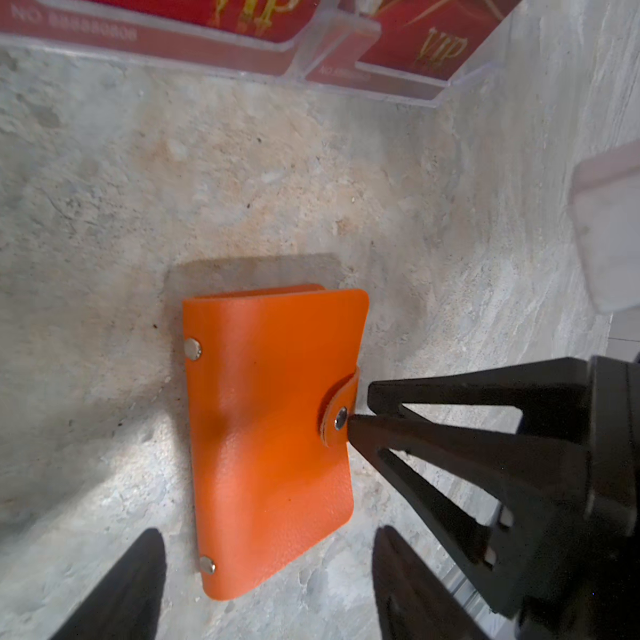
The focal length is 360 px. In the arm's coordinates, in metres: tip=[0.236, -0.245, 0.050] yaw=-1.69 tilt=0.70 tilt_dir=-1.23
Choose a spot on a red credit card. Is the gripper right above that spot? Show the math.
Red credit card: pixel (433, 32)
Going straight down, the gripper lands at: (203, 488)
Gap right in the image: about 0.093 m
Gap up in the image: about 0.151 m
Image right, in the arm's axes = (cos(yaw), sin(yaw)) = (cos(-1.69), sin(-1.69)) = (-0.119, -0.993)
Image up, in the arm's axes = (-sin(yaw), cos(yaw)) = (0.993, -0.119)
Move = gap right * image right + gap up * image up = 0.093 * (-0.119, -0.993) + 0.151 * (0.993, -0.119) = (0.139, -0.110) m
Target = tip + move = (0.236, -0.245) + (0.139, -0.110) = (0.375, -0.355) m
Distance to move = sqrt(0.139^2 + (-0.110)^2) = 0.177 m
Lined up (within 0.02 m)? 0.177 >= 0.02, so no
